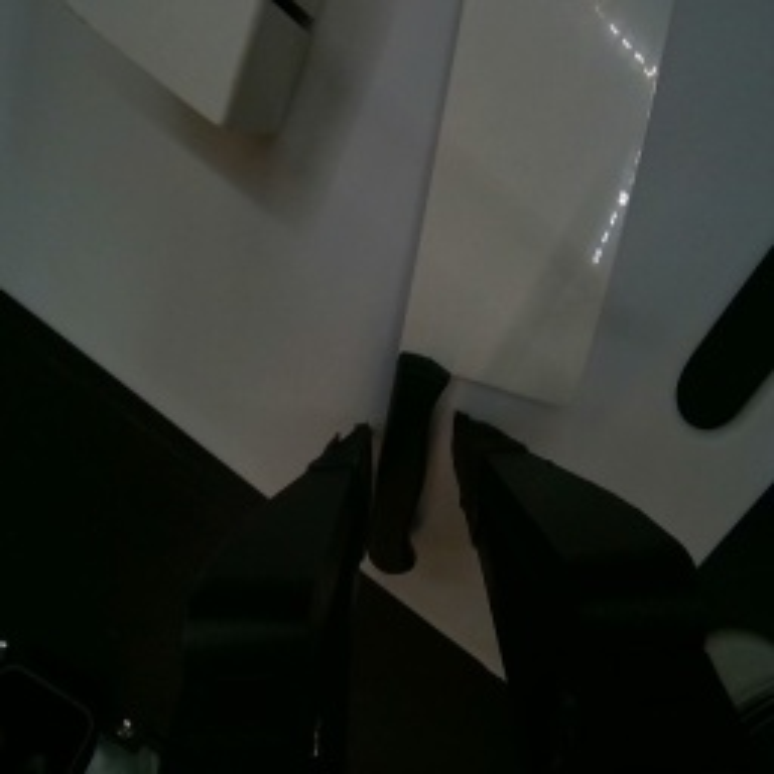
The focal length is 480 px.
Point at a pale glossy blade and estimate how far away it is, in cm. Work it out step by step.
Position in the image: (530, 243)
Opposite edges: (436, 168), (623, 205)
Apparent size = √((623 − 436)² + (205 − 168)²) = 191 px
Physical size ≈ 5.4 cm
Distance from the camera = focal length × physical size / apparent size = 480 × 5.4 / 191 = 13.6 cm
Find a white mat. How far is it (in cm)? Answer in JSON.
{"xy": [182, 273], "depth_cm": 15.4}
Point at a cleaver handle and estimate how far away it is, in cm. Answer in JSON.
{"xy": [403, 455], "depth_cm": 15.3}
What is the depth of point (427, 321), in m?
0.149
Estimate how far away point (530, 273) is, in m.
0.142
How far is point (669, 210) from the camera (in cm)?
13.5
